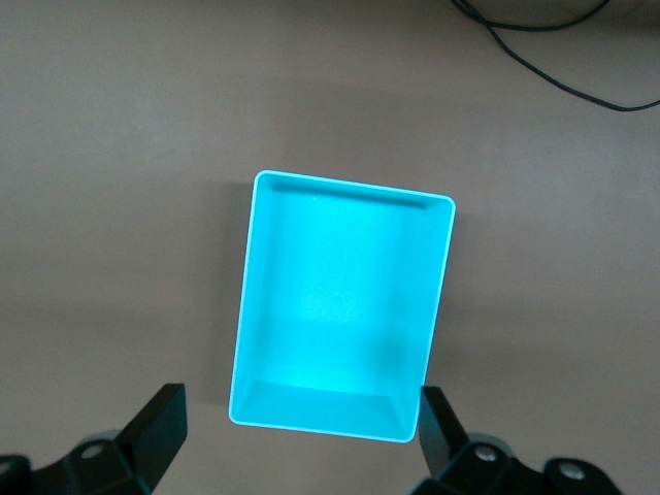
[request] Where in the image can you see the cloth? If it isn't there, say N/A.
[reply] N/A
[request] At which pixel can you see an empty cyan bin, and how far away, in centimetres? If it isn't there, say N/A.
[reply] (340, 413), 54.2 centimetres
